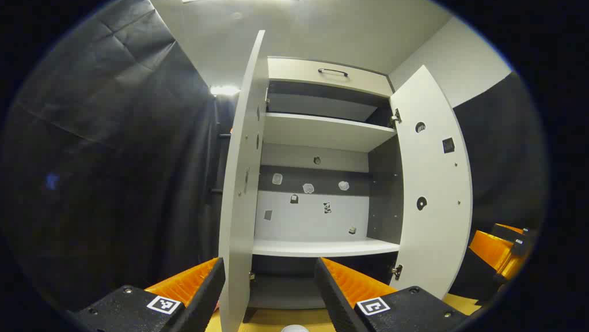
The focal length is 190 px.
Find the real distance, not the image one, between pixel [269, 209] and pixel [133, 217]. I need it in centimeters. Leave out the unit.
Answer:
55.4
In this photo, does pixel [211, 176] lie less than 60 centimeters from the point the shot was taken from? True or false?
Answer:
false
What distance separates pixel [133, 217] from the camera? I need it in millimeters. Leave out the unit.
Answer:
467
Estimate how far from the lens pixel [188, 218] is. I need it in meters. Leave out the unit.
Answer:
0.867
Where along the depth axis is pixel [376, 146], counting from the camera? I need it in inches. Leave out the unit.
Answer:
29.3
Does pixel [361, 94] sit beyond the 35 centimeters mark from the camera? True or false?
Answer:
true
